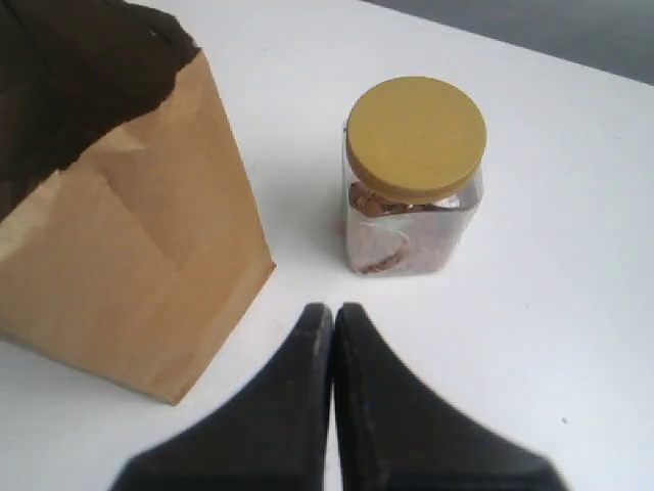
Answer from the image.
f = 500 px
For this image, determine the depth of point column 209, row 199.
11.4 inches

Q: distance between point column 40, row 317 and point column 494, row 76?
19.8 inches

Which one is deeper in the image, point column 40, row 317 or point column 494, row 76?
point column 494, row 76

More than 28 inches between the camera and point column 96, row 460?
no

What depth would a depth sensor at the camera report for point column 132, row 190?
8.9 inches

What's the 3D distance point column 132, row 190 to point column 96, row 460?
11.1 inches

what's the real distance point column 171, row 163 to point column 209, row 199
2.1 inches

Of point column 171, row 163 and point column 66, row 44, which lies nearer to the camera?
point column 171, row 163

